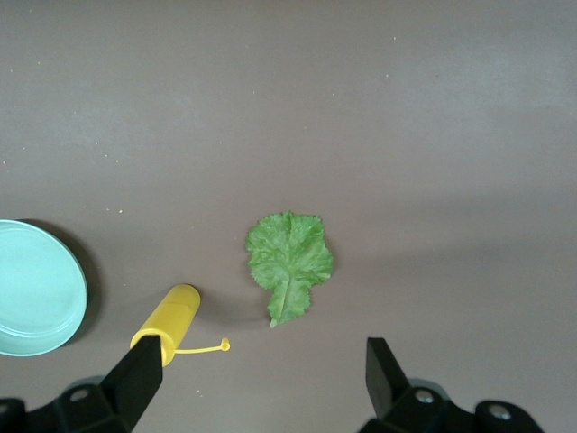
Tell the distance of the fingers tips to the lettuce at (290, 261). Reply in plain English.
Answer:
About 32.5 centimeters.
